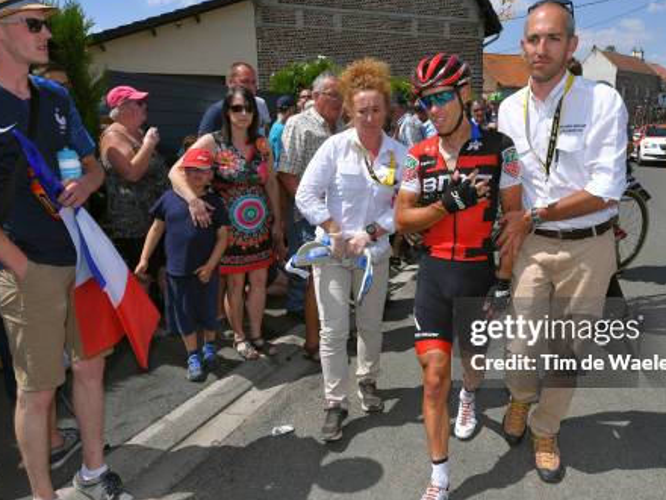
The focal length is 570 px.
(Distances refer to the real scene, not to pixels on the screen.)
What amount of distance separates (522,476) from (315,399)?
150 cm

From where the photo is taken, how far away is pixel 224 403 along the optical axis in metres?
3.84

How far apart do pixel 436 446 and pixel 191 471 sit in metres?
1.35

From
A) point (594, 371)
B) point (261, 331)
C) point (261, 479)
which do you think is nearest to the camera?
point (261, 479)

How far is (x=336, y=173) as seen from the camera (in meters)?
3.39

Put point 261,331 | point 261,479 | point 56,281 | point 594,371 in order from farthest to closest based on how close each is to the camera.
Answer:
point 261,331
point 594,371
point 261,479
point 56,281

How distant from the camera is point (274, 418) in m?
3.66

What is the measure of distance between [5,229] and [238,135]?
2.05 meters

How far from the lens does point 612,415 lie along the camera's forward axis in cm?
343

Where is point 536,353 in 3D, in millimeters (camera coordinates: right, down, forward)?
(1081, 549, 2949)

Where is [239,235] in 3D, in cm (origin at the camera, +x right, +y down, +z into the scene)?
(-69, -11, 430)

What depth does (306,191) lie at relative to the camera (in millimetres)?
3384

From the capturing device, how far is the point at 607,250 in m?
2.82

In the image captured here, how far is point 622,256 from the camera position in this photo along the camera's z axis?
6318mm

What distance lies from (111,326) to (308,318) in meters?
1.78

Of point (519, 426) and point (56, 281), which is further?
point (519, 426)

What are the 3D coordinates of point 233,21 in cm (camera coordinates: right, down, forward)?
(-345, -799, 1996)

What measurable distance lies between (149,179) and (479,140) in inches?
118

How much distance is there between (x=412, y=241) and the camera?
2.93 m

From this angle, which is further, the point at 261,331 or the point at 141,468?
the point at 261,331

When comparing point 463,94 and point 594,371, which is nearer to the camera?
point 463,94

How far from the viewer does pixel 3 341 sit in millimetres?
3060

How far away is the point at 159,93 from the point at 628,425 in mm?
5322
